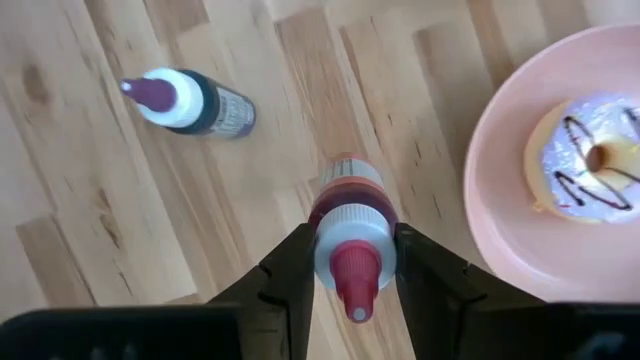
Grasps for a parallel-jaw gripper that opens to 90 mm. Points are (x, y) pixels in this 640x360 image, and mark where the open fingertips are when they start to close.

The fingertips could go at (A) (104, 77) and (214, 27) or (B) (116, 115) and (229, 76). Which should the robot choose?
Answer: B

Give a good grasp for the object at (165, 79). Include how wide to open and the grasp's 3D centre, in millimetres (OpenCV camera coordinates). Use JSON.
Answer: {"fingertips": [[170, 30], [180, 163]], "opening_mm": 63, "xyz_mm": [-72, -40, 156]}

